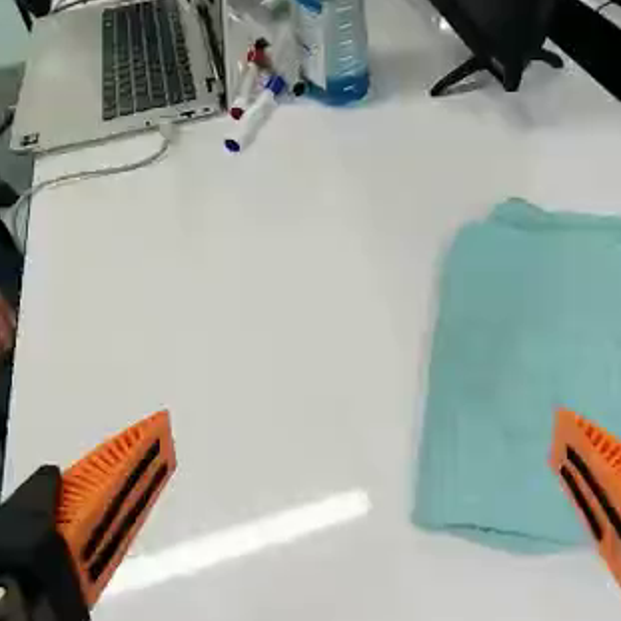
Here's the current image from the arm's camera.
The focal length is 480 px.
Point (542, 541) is 0.000 m above the table.
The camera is 0.297 m above the table.
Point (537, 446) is 0.015 m above the table.
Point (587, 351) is 0.017 m above the table.
